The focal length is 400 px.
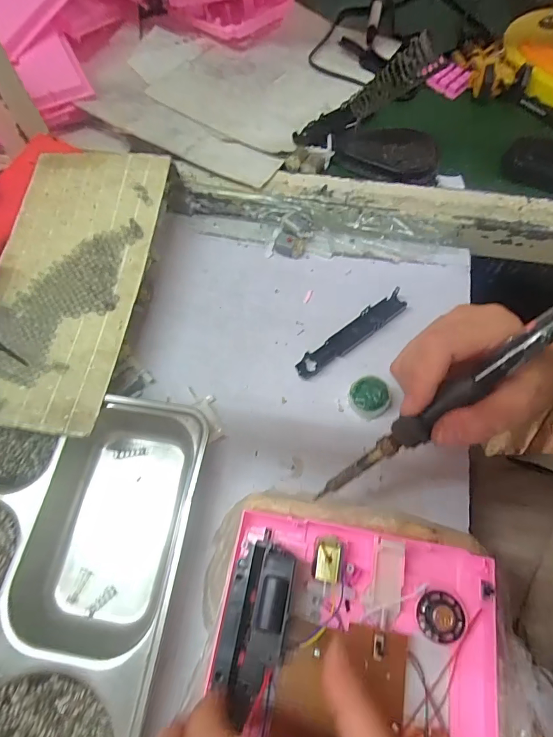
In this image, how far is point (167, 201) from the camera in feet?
1.406

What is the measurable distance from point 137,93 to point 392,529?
0.553 metres

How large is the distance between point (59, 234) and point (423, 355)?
1.117 feet

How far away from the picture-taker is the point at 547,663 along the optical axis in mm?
317

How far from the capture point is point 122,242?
1.176 feet

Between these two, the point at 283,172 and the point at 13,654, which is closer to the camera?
the point at 13,654

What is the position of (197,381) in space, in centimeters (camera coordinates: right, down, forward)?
(-7.0, 1.2, 35.5)

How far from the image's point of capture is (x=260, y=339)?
373mm

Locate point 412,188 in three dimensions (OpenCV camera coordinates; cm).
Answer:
(14.3, -19.0, 42.4)

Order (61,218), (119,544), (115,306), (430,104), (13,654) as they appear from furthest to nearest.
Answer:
(430,104) → (61,218) → (115,306) → (119,544) → (13,654)

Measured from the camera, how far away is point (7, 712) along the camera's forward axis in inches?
9.46

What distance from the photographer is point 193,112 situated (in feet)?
1.567

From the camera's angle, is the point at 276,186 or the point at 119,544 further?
the point at 276,186

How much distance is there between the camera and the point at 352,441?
332 millimetres

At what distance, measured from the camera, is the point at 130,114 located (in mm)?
465

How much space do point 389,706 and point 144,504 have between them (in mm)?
208

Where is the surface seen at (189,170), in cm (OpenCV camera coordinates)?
(-9.5, -21.5, 43.6)

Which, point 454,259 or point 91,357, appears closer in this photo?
point 91,357

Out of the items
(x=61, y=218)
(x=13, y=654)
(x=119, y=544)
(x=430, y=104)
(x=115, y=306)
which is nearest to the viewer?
(x=13, y=654)

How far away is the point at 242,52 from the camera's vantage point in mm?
535

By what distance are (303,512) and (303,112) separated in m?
0.467

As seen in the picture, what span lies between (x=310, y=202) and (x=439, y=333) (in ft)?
0.837

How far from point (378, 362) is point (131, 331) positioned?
22.6 cm
